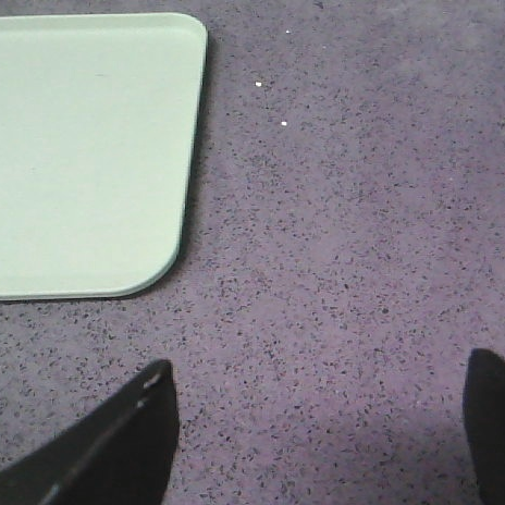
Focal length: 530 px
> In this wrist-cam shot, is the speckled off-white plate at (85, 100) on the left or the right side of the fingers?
left
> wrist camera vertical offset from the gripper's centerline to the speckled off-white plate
up by 3.3 centimeters
